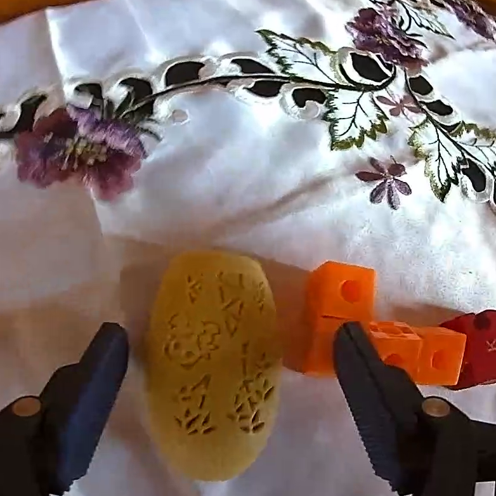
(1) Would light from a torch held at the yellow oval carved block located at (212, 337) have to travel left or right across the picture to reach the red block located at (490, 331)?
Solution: right
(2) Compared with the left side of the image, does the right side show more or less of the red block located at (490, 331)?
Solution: more
